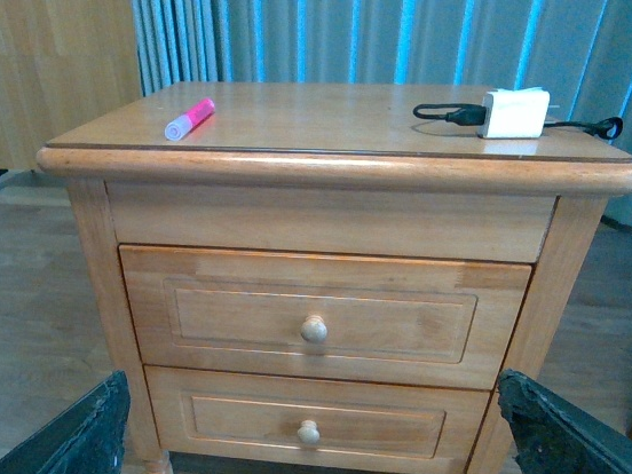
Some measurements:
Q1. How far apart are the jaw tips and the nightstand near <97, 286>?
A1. 39.1 centimeters.

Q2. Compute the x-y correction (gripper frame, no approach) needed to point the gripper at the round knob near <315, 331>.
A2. 3.2 centimeters right, 18.4 centimeters down.

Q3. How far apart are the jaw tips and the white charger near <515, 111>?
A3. 35.9 centimeters.

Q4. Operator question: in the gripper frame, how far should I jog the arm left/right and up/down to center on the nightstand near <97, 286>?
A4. 17.9 centimeters left, 16.0 centimeters down.

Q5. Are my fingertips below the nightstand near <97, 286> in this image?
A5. Yes.

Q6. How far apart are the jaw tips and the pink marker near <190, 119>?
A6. 35.1 centimeters.

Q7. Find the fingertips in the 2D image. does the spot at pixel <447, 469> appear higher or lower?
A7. Lower.

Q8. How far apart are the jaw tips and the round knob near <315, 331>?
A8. 32.6 centimeters.

